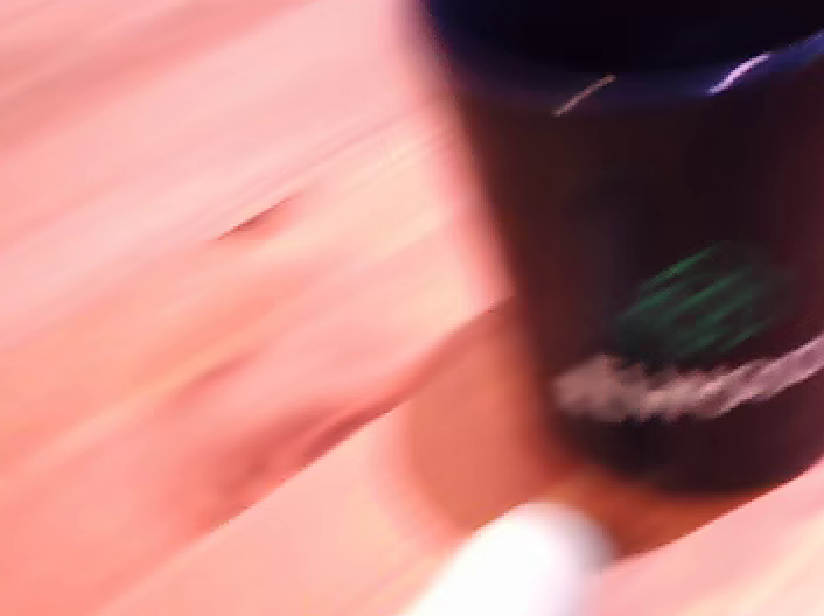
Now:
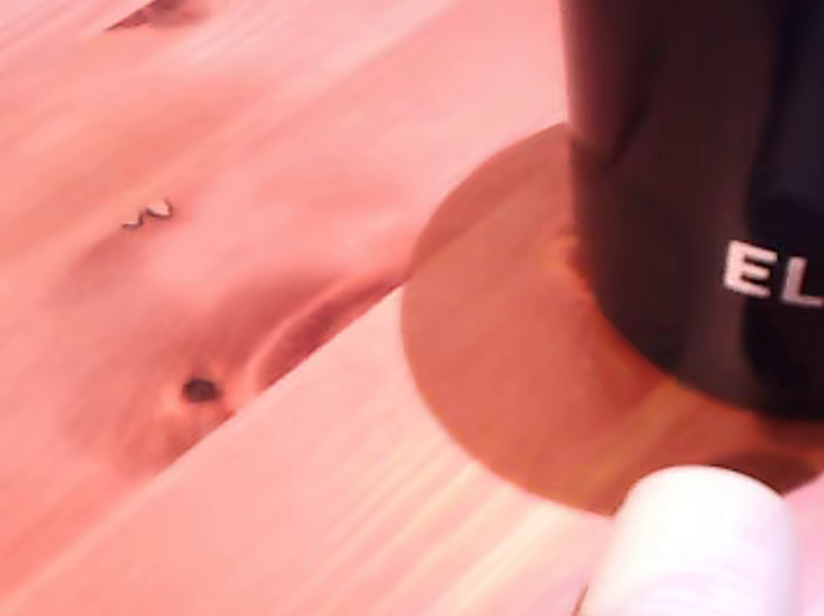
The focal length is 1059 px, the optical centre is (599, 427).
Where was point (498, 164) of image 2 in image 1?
[474, 323]
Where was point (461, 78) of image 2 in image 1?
[458, 263]
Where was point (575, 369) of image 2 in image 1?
[506, 466]
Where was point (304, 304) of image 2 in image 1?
[323, 422]
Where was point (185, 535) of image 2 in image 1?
[218, 577]
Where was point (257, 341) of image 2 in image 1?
[287, 447]
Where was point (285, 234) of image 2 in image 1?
[317, 374]
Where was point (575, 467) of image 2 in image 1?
hidden
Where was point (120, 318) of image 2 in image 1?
[196, 432]
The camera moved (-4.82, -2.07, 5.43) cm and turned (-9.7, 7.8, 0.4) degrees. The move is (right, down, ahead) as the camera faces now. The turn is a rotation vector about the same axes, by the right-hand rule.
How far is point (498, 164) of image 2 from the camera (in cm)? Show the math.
Match in image 1: (474, 323)
Lens distortion: small
Without the rotation = (474, 323) rotated by (9.7, -7.8, -0.4) degrees = (316, 133)
Disparity in x = 316 − 498 = -182 px
Pixels from centre = 316 − 599 = -283 px
Depth = (focal length × move right − pixels from centre × move ahead) ÷ disparity = (1059 × (-4.82) − (-283) × 5.43) ÷ (-182) = (-5104.38 − (-1536.69)) ÷ (-182) = -3567.69 ÷ (-182) = 19.6 cm
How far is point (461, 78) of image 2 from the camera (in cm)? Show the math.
Match in image 1: (458, 263)
Lens distortion: small
Without the rotation = (458, 263) rotated by (9.7, -7.8, -0.4) degrees = (296, 66)
Disparity in x = 296 − 461 = -165 px
Pixels from centre = 296 − 599 = -303 px
Depth = (focal length × move right − pixels from centre × move ahead) ÷ disparity = (1059 × (-4.82) − (-303) × 5.43) ÷ (-165) = (-5104.38 − (-1645.29)) ÷ (-165) = -3459.09 ÷ (-165) = 21.0 cm
